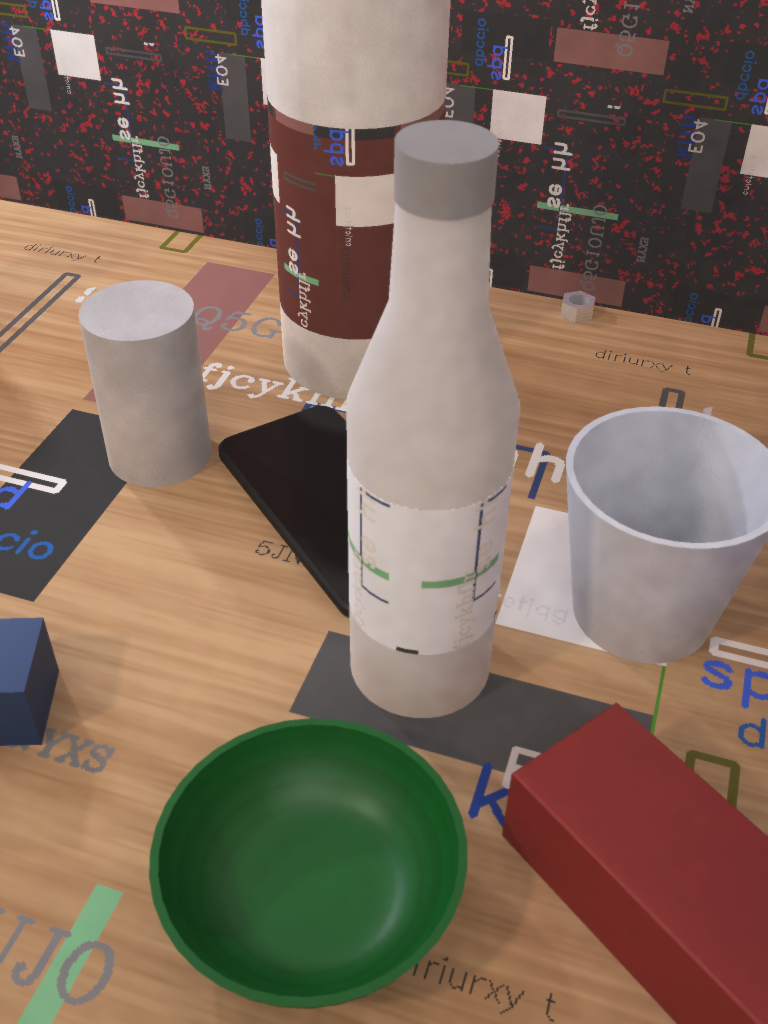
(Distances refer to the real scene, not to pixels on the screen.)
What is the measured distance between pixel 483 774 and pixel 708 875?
101 millimetres

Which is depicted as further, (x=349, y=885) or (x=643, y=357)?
(x=643, y=357)

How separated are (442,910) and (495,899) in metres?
0.037

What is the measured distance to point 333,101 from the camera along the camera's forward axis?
0.494 metres

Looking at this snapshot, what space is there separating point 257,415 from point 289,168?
5.28 inches

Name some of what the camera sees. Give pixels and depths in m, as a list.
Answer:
- bottle [431, 438]: 0.349 m
- nut [577, 306]: 0.662 m

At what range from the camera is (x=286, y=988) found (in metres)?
0.349

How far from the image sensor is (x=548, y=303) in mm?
683

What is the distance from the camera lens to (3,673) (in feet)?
1.366

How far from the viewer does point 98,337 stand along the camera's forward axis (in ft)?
1.617

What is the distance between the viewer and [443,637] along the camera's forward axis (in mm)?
411

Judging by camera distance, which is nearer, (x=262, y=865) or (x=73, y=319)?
(x=262, y=865)

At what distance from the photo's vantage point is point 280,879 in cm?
38.6

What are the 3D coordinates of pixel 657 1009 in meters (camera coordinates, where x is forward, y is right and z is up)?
(0.358, 0.090, -0.164)

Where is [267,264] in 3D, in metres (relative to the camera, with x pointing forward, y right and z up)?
(0.715, -0.077, 0.164)

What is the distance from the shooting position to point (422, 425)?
347 mm

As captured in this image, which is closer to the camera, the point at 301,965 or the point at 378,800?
the point at 301,965

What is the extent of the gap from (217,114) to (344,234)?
0.396 meters
